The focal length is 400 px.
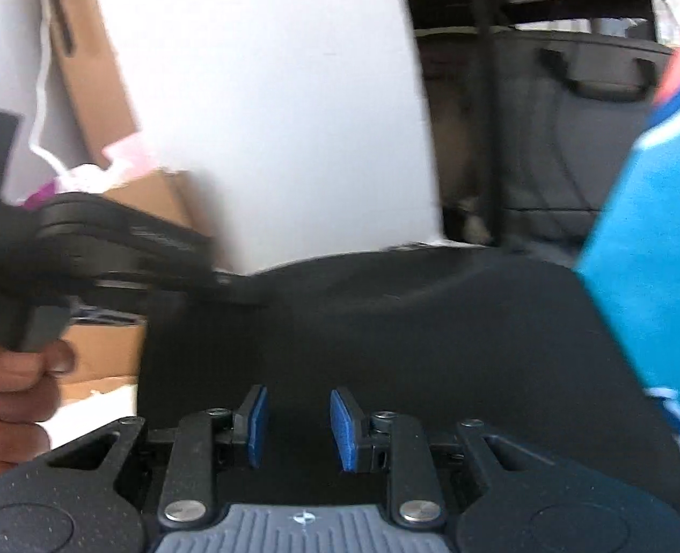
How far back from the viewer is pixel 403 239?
0.353m

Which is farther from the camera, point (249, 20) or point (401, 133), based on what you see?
point (401, 133)

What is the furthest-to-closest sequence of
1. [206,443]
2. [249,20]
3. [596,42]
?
[596,42]
[249,20]
[206,443]

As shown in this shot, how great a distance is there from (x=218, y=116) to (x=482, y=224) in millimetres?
352

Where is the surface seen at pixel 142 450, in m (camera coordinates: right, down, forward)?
(-0.045, 0.040, 0.077)

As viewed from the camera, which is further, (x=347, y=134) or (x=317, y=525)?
(x=347, y=134)

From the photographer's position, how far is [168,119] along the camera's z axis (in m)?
0.283

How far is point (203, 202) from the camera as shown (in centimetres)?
31.8

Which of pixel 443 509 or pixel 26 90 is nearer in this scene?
pixel 443 509

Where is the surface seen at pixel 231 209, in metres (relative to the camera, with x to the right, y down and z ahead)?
(-0.090, -0.056, 0.323)

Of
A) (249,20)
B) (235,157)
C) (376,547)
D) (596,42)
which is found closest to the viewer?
(376,547)

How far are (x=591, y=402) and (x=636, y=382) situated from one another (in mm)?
29

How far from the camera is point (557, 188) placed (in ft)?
1.426

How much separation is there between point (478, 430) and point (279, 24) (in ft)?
0.962

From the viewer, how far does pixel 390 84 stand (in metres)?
0.288

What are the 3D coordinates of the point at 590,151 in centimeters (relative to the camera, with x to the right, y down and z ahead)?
(31.1, -15.7, 40.6)

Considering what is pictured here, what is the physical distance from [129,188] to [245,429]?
0.898ft

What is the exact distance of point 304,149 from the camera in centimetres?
30.7

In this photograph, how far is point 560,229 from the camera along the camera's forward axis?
1.482 ft

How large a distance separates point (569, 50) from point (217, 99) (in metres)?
0.433

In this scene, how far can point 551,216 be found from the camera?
17.70 inches

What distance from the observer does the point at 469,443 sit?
8.0 cm

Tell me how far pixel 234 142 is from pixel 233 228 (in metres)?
0.074
